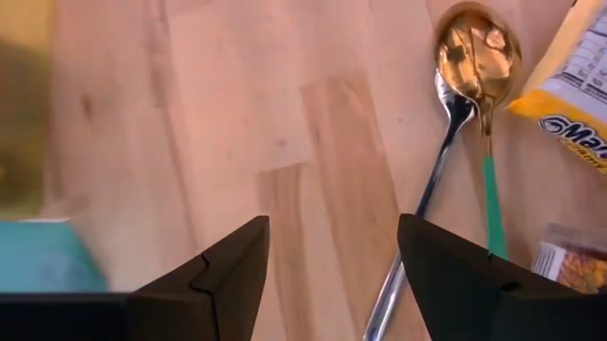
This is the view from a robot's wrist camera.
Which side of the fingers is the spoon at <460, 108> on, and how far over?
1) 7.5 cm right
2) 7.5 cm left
1
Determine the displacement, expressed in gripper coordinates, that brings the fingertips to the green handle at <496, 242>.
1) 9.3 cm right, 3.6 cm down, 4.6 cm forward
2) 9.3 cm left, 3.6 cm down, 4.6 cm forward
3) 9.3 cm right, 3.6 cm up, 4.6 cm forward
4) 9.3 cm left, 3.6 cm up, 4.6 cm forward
1
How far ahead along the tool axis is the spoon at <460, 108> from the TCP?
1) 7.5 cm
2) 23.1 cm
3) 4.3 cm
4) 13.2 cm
1
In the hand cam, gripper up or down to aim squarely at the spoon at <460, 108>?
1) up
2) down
1
